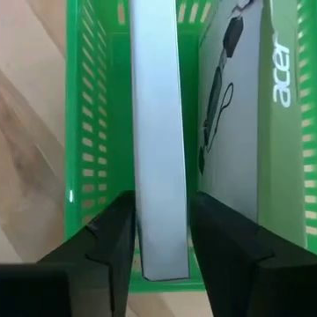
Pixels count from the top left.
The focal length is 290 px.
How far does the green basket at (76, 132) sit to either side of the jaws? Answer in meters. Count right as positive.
-0.037
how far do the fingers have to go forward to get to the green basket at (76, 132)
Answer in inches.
0.7
